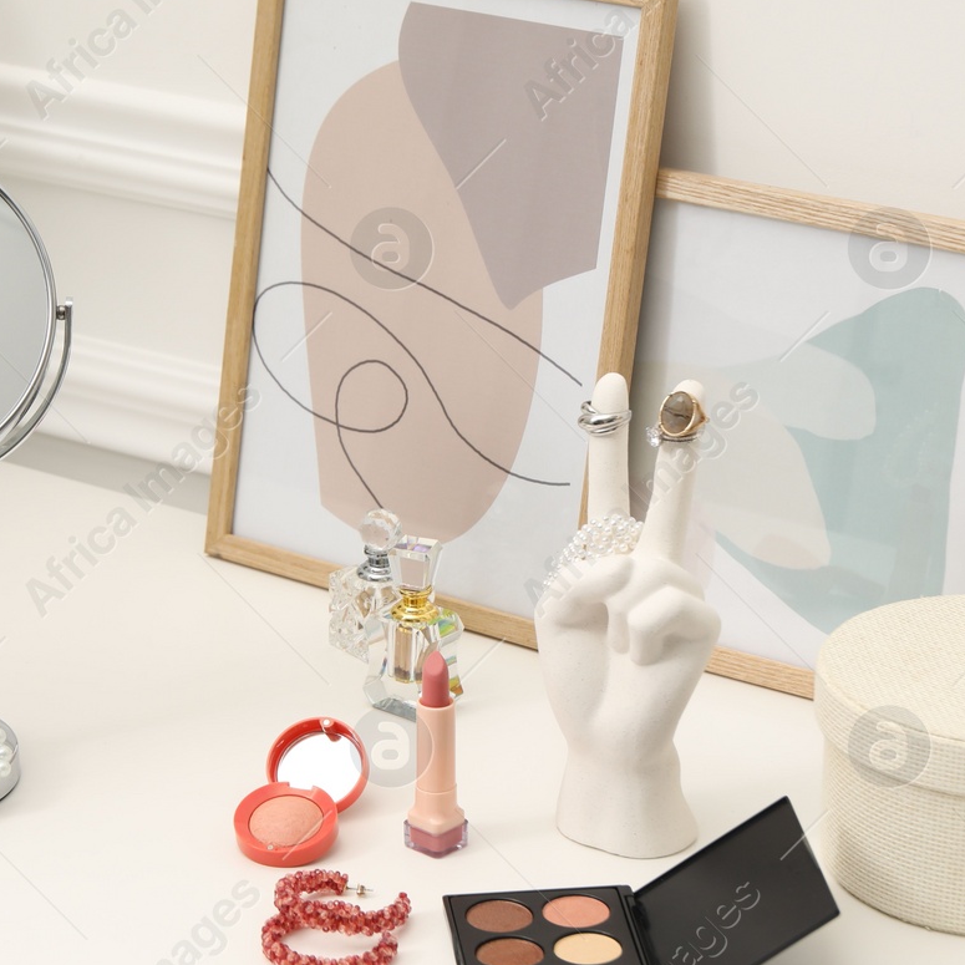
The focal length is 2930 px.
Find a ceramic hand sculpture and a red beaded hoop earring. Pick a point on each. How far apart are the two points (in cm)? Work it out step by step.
Ceramic hand sculpture: pixel (626, 638), depth ≈ 123.8 cm
Red beaded hoop earring: pixel (329, 923), depth ≈ 121.7 cm
Offset in the image plane ≈ 17.3 cm
Depth offset = 123.8 - 121.7 = 2.1 cm
Distance = sqrt(offset in the image plane^2 + depth offset^2) = sqrt(17.3^2 + 2.1^2) = 17.4 cm
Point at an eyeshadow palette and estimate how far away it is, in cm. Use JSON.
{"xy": [641, 934], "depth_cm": 120.6}
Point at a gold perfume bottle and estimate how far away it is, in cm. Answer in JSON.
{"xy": [411, 631], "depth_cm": 138.7}
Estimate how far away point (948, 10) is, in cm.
131.4
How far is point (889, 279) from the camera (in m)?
1.339
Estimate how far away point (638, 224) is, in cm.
138.4
